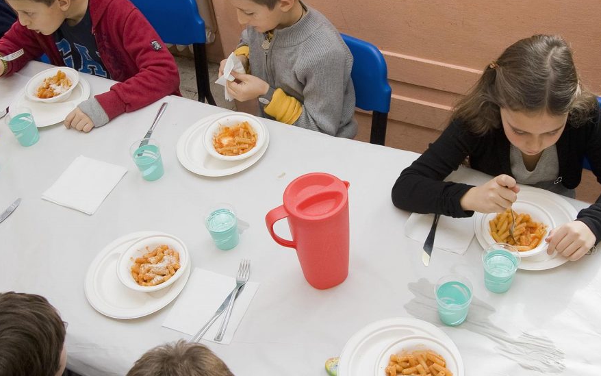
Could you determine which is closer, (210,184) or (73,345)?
(73,345)

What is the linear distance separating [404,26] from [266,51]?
849mm

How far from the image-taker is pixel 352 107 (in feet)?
6.49

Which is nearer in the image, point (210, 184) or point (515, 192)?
point (515, 192)

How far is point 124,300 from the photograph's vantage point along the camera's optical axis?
1.37m

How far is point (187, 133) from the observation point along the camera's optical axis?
1780 millimetres

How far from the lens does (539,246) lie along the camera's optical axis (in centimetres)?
130

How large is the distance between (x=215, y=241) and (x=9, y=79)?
1312 mm

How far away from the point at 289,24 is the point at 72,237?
102 centimetres

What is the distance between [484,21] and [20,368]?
2134mm

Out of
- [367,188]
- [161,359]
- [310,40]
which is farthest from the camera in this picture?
[310,40]

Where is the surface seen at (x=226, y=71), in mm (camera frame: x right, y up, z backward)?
(-260, 407, -1868)

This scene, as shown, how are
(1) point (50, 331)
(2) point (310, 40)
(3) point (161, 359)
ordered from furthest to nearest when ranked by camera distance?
(2) point (310, 40) → (1) point (50, 331) → (3) point (161, 359)

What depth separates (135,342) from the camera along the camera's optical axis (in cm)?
127

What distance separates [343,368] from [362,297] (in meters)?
0.20

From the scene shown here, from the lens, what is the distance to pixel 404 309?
1244mm

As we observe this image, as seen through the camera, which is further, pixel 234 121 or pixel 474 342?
pixel 234 121

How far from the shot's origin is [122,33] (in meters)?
2.08

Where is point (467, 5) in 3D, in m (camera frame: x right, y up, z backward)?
(0.72, 0.78, -2.30)

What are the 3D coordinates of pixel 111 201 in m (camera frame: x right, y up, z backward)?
(-0.57, -0.04, -1.62)

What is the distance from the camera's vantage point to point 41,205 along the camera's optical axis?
1.63 meters

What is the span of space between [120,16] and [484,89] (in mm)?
1394

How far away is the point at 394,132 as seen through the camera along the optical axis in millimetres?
3002
